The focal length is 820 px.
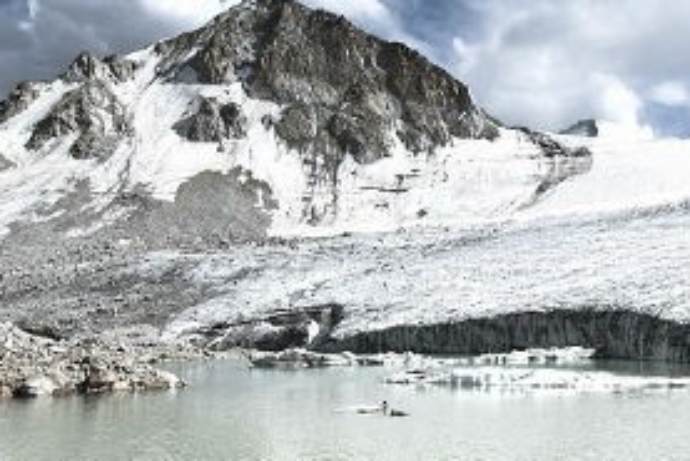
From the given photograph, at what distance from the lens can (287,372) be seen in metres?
43.3

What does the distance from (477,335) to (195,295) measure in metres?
31.6

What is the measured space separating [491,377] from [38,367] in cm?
1675

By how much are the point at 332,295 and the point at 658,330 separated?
95.4 feet

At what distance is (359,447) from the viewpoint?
58.8 ft

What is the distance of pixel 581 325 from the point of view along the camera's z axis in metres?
47.2

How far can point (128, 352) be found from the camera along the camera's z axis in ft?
162

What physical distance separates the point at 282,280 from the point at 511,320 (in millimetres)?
27723

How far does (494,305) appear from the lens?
52595 mm

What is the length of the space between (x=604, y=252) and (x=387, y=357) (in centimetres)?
1952

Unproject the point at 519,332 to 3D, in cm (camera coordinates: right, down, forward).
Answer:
(1087, 638, 4971)

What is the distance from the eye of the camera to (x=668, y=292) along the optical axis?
148 feet

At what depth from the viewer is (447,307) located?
55257 mm

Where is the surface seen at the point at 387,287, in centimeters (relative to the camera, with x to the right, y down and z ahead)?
(348, 445, 6308)

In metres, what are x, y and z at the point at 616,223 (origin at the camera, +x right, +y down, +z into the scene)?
(24.25, -0.68, 70.39)

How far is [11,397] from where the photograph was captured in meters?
27.8

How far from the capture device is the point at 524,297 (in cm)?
5226
